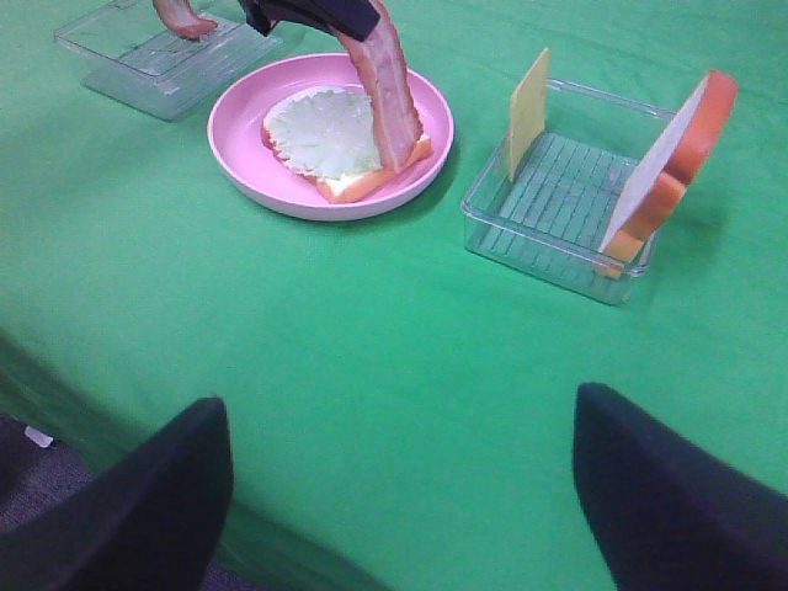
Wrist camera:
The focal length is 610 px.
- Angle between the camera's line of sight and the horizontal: 52°
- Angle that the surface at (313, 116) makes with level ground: 9°
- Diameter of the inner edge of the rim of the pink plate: 0.199 m
